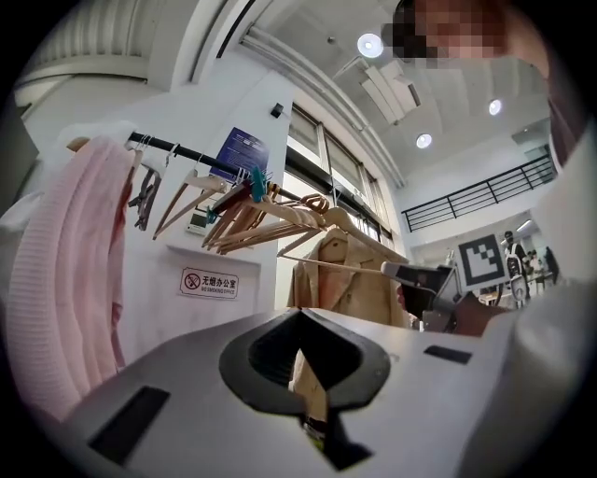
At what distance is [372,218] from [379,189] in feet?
6.708

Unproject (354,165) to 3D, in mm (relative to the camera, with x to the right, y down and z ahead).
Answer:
(1559, -2052, 3584)

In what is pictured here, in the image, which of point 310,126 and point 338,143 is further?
point 338,143

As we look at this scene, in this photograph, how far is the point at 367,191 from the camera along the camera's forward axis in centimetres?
326.2

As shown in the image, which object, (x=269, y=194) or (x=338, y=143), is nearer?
(x=269, y=194)

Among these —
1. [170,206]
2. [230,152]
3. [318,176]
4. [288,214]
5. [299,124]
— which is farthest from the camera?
[299,124]

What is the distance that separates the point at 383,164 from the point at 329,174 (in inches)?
123.36

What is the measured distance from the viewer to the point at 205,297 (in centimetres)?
51.2

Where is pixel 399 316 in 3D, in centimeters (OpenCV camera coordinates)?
(30.3, 23.7, 33.8)

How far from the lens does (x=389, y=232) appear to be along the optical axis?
325.7 cm

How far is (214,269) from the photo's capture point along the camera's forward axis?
1.849 ft

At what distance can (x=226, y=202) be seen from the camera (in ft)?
1.213

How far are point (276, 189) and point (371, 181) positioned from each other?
4.569 meters

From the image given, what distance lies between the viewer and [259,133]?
92.3 cm

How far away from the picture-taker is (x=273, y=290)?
0.691 meters

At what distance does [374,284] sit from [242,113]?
1.431 metres

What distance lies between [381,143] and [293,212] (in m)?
4.667

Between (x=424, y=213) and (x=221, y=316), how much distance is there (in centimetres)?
529.1

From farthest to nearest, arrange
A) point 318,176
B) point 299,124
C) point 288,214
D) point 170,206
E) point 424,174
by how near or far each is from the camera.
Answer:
point 424,174 → point 299,124 → point 318,176 → point 170,206 → point 288,214

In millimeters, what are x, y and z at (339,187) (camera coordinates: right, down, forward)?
(620, -787, 2058)

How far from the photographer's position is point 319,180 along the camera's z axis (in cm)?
183.7

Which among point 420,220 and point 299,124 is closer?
point 299,124

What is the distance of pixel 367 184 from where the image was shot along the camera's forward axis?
3.386 m
